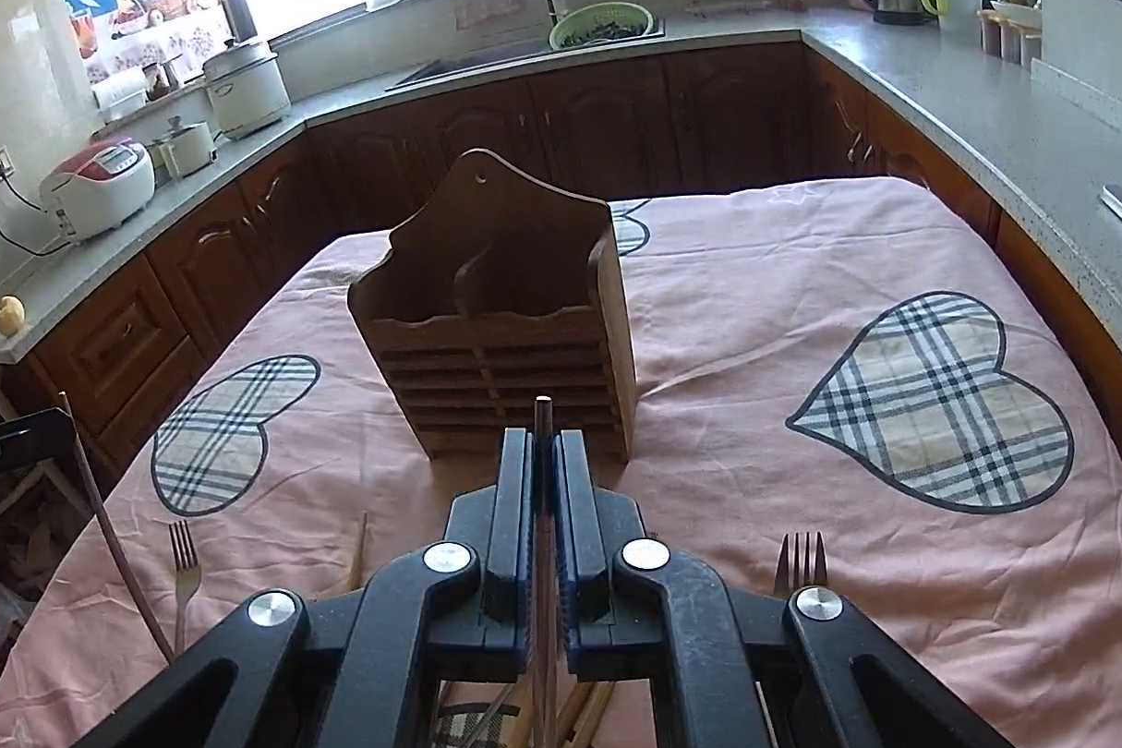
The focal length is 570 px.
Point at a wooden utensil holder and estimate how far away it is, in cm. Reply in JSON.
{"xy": [500, 348], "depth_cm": 31.6}
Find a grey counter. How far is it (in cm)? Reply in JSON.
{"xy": [985, 108], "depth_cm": 55.9}
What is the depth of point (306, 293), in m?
0.652
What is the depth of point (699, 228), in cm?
56.5
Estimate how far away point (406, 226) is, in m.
0.357
